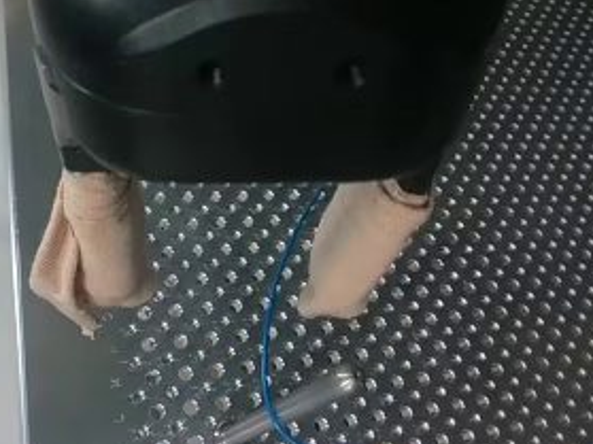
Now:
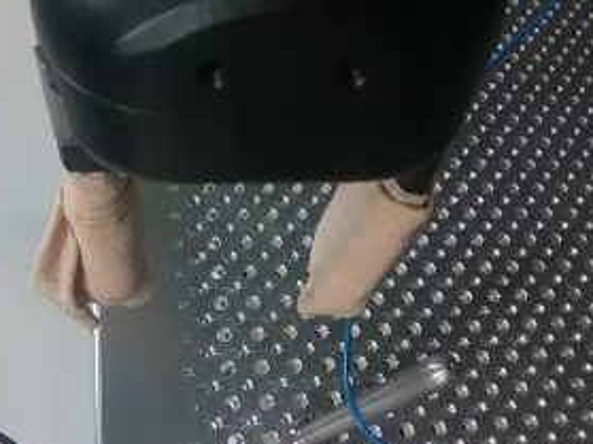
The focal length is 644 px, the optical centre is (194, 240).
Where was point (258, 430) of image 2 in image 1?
[183, 435]
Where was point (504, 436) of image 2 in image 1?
[411, 426]
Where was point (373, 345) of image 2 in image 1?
[288, 346]
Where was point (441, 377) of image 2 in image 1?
[348, 385]
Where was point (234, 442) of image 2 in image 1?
out of view
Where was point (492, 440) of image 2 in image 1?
[399, 429]
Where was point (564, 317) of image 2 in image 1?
[460, 311]
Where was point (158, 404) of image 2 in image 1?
[85, 416]
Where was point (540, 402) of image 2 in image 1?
[441, 391]
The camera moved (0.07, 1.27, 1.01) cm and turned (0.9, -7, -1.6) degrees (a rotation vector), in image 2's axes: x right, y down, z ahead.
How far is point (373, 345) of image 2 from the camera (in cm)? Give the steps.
In image 1: (288, 346)
Lens distortion: small
With the camera's turn undone = (288, 346) rotated by (-0.9, 7, 1.6) degrees = (367, 363)
Shift in y = 363 − 345 = 18 px
Pixels from centre = 363 − 240 = 123 px
Depth = (focal length × move down − pixels from centre × move ahead) ÷ shift = (644 × 1.27 − 123 × 1.01) ÷ 18 = (817.88 − 124.23) ÷ 18 = 693.65 ÷ 18 = 38.5 cm
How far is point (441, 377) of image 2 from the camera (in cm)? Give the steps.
In image 1: (348, 385)
Lens distortion: small
With the camera's turn undone = (348, 385) rotated by (-0.9, 7, 1.6) degrees = (430, 407)
Shift in y = 407 − 377 = 30 px
Pixels from centre = 407 − 240 = 167 px
Depth = (focal length × move down − pixels from centre × move ahead) ÷ shift = (644 × 1.27 − 167 × 1.01) ÷ 30 = (817.88 − 168.67) ÷ 30 = 649.21 ÷ 30 = 21.6 cm
